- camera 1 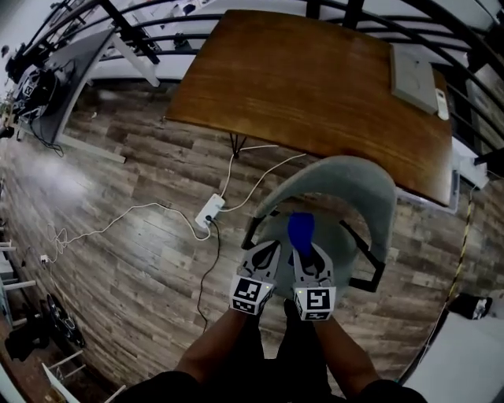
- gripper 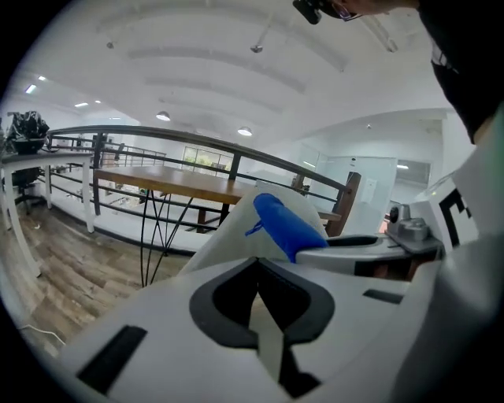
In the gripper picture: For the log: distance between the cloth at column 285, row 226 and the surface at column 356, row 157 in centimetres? 436
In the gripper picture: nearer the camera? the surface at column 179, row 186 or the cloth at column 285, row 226 cloth at column 285, row 226
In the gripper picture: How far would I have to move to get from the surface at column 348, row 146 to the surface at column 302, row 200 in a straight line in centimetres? 428
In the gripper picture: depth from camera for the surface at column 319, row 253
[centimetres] 9
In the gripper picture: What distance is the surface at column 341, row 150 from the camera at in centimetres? 328
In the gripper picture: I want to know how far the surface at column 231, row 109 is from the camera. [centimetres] 380
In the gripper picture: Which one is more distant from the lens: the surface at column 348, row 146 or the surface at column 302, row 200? surface at column 348, row 146
